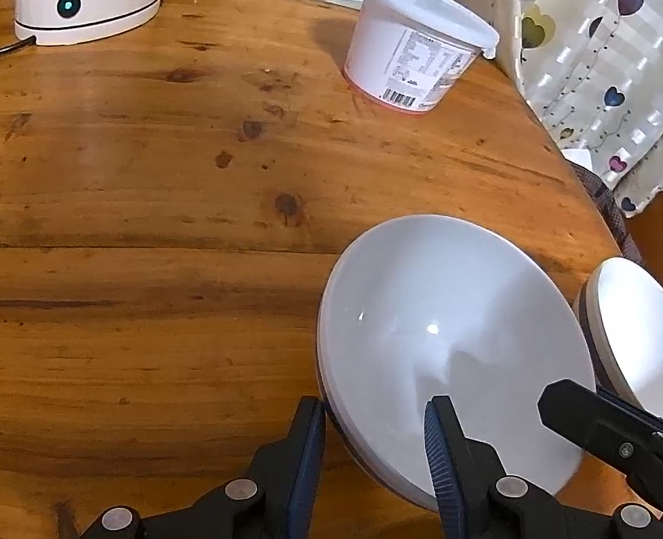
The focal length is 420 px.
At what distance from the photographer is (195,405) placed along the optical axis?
15.2 cm

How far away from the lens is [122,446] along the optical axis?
0.437ft

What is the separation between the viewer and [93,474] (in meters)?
0.123

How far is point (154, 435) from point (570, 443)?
0.158m

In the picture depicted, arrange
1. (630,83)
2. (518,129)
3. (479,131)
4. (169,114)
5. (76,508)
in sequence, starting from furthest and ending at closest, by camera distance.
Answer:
(630,83), (518,129), (479,131), (169,114), (76,508)

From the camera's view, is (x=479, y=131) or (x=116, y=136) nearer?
(x=116, y=136)

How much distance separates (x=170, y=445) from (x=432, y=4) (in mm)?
335

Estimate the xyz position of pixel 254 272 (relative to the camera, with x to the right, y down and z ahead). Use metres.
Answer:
(-0.036, 0.001, 0.195)

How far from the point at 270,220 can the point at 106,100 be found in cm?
14.7

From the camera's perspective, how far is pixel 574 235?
12.31 inches

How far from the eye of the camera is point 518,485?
0.230 feet

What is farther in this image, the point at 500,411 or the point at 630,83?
the point at 630,83

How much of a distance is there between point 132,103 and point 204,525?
0.833 ft

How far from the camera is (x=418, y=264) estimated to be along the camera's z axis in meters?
0.156

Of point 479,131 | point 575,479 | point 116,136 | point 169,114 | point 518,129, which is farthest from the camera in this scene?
point 518,129

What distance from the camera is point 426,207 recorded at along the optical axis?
26.1cm

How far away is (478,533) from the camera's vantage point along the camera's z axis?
62 mm

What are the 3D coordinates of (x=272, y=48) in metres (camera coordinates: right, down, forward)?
(-0.054, -0.191, 0.323)

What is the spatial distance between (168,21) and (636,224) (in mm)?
1024

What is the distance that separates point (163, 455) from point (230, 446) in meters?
0.027

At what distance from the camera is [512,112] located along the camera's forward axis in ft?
1.367

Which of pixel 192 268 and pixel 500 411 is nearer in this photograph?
pixel 500 411

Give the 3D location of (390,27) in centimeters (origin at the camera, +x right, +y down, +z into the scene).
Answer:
(3.8, -17.7, 26.4)
